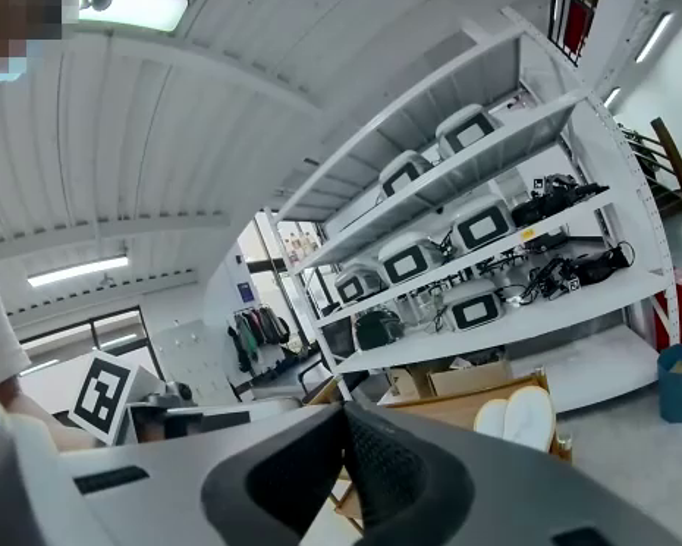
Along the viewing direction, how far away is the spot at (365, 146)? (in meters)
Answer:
roughly 1.238 m
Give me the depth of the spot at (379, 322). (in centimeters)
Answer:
roughly 152.5 cm
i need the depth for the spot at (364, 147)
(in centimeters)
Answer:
roughly 124.5 cm
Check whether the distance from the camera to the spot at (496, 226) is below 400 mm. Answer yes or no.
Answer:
no
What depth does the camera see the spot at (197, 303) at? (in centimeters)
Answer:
roughly 390.4 cm
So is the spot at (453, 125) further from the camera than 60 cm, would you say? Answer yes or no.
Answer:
yes
